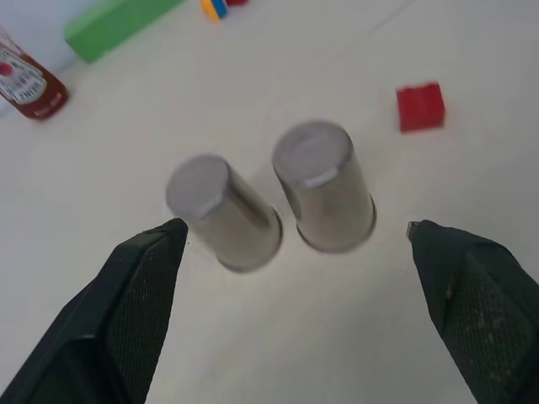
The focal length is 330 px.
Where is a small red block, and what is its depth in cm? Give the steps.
Location: (422, 108)
Edge pixels: (418, 87), (424, 129)
Apparent size = sqrt((424 - 418)^2 + (129 - 87)^2) = 42 px
True size ≈ 3.1 cm
Depth = focal length * true size / apparent size = 330 * 3.1 / 42 = 24.4 cm
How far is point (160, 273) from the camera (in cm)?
8.1
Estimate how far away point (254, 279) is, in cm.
23.0
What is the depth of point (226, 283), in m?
0.236
